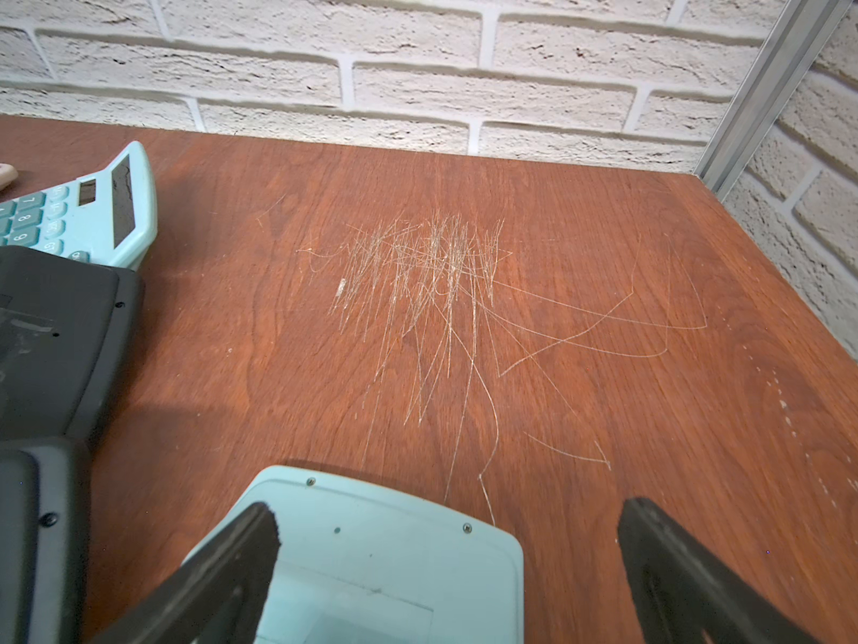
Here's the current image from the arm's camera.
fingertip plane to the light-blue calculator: 6.6 in
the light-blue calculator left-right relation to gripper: left
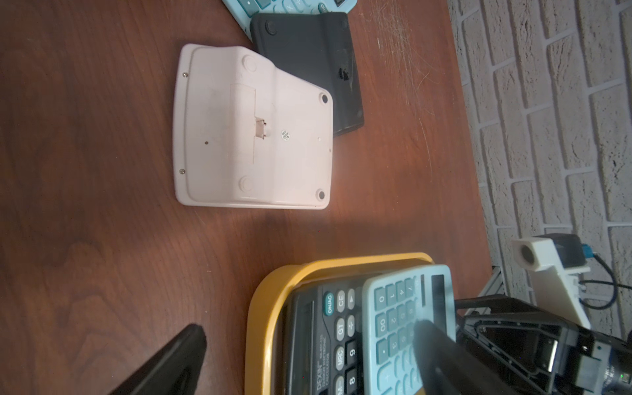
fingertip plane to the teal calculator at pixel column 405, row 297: 3.0 in
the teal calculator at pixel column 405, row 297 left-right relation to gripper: right
